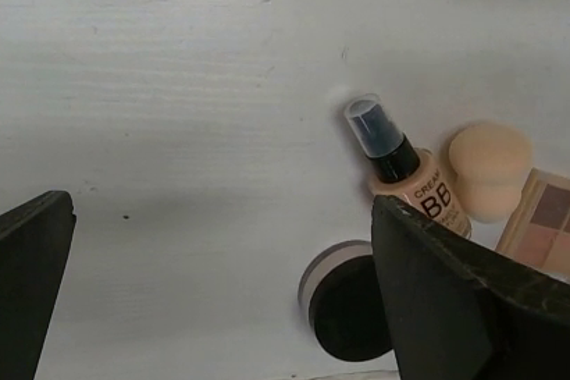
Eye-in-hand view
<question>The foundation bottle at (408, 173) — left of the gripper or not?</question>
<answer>nope</answer>
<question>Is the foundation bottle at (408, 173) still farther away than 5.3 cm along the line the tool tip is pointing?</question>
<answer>yep</answer>
